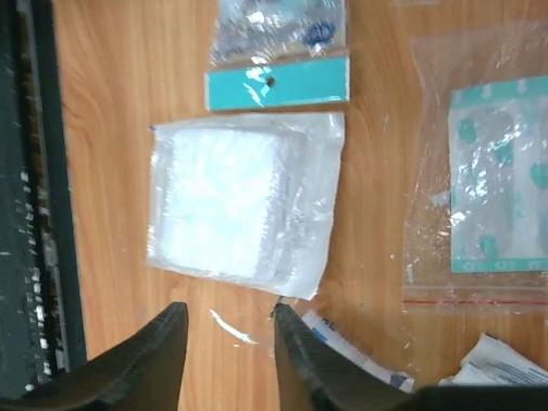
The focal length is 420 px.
the white gauze packet at (245, 184) distance to camera - 0.227 m
the white gauze packet at (245, 184) width, estimated - 0.105 m
